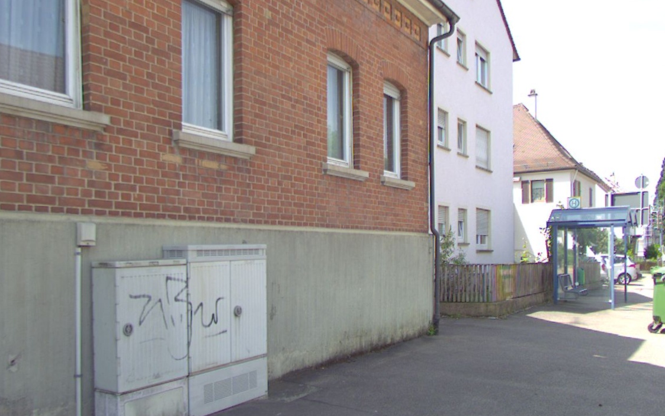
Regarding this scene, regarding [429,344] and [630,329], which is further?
[630,329]

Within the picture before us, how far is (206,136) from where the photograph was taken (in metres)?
6.10

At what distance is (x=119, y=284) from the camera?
4330 mm

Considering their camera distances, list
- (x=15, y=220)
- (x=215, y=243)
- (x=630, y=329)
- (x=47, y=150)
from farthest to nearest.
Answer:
(x=630, y=329) > (x=215, y=243) > (x=47, y=150) > (x=15, y=220)

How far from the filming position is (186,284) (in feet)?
16.2

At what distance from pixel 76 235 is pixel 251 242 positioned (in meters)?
2.15

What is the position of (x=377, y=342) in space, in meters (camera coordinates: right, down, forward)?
(0.66, 1.90, 8.69)

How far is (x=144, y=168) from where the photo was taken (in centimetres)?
511

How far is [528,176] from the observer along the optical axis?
39430 mm

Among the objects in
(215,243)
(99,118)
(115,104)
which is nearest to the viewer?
(99,118)

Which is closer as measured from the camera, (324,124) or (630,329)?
(324,124)

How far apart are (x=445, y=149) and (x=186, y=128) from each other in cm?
1224

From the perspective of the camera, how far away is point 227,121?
21.1 ft

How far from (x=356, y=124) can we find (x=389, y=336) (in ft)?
10.2

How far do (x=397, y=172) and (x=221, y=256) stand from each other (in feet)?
17.4

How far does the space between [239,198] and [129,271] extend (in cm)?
198

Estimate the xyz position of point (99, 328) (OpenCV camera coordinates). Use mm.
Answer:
(-1825, 900, 4405)

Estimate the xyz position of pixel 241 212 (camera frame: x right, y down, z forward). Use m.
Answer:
(-0.97, 0.04, 6.24)

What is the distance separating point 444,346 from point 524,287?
789cm

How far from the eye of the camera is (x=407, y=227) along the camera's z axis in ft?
32.6

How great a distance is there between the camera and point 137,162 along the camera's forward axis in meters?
5.06

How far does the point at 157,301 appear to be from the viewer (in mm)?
4600

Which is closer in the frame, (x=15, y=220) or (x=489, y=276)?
(x=15, y=220)
